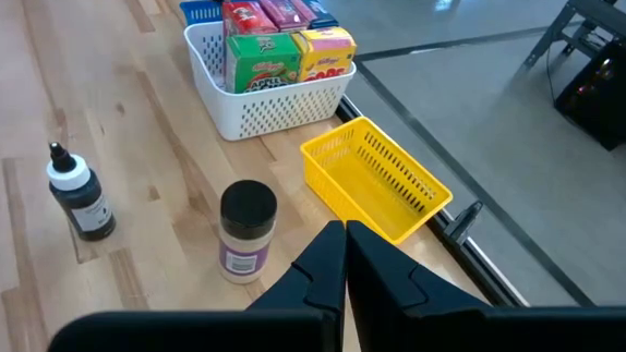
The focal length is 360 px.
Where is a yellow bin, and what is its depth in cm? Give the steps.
Location: (380, 191)
Edge pixels: (318, 136), (419, 225)
Span in the image = √((419 - 318)² + (225 - 136)²) = 135 px
True span ≈ 16.0 cm
Distance = focal length × true span / span in the image = 360 × 16.0 / 135 = 42.7 cm
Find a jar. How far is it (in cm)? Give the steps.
Location: (249, 201)
Edge pixels: (220, 229), (272, 233)
Span in the image = √((272 - 220)² + (233 - 229)²) = 52 px
True span ≈ 4.2 cm
Distance = focal length × true span / span in the image = 360 × 4.2 / 52 = 29.1 cm
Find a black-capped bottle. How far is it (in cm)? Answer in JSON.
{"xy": [74, 184], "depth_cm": 28.0}
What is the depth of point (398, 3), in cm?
283.9
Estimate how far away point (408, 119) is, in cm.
194.9
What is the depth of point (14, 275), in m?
0.31
